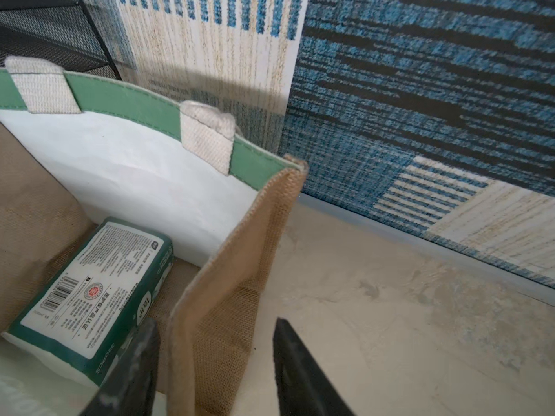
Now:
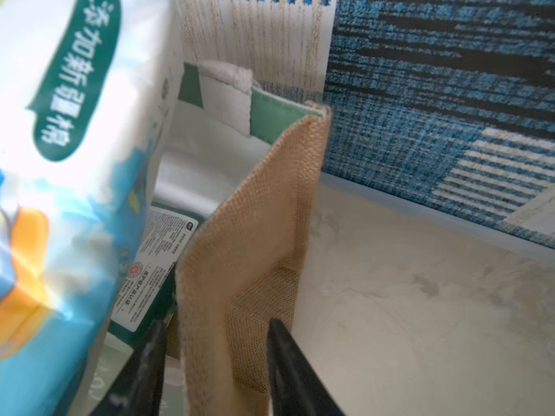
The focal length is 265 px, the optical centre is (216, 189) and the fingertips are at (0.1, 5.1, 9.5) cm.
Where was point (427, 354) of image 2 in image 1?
[370, 350]
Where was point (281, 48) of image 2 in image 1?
[248, 71]
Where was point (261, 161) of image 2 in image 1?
[248, 213]
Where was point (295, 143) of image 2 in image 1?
[274, 190]
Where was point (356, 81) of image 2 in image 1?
[314, 108]
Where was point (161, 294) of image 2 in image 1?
[122, 317]
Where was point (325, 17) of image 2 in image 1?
[290, 50]
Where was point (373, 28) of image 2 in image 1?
[331, 64]
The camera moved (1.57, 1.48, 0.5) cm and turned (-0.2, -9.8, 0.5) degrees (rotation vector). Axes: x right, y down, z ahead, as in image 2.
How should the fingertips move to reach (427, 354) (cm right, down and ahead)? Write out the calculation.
In image 1: (370, 350)
Lens distortion: small, but non-square pixels can throw off triangulation
Estimated depth ~ 24.6 cm
Right of the camera ~ 19.6 cm
Down from the camera ~ 14.3 cm
Offset = (right, down, depth) - fingertips = (19.6, 14.3, 24.6) - (0.1, 5.1, 9.5) = (19.5, 9.2, 15.1) cm
Between the fingers? no
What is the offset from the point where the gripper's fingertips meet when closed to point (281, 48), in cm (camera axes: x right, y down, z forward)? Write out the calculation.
In image 1: (248, 71)
Lens distortion: small
Corrected for the turn = (248, 71) rotated by (0.2, 9.8, -0.5) degrees = (294, 65)
Disparity in y = 65 - 48 = 17 px
Pixels from centre = 65 - 189 = -124 px
Depth = (focal length * move down - pixels from centre * move ahead) / disparity = (265 * 1.48 - (-124) * 0.5) / 17 = (392.2 - (-62)) / 17 = 454.2 / 17 = 26.7 cm
Right of the camera ~ 6.5 cm
Down from the camera ~ -13.2 cm
Offset = (right, down, depth) - fingertips = (6.5, -13.2, 26.7) - (0.1, 5.1, 9.5) = (6.4, -18.3, 17.2) cm
Between the fingers? no
